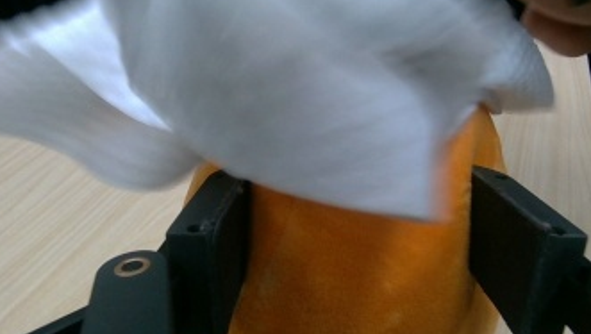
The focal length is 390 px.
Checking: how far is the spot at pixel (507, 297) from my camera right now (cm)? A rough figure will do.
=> 7 cm.
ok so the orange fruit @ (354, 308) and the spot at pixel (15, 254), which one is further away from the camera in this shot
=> The spot at pixel (15, 254).
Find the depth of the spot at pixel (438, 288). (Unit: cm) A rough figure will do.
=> 8 cm.
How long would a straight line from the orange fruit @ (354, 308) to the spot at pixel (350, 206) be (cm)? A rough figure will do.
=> 2 cm.
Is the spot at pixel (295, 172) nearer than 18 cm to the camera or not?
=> Yes.
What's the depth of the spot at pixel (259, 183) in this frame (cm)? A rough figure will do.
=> 9 cm.
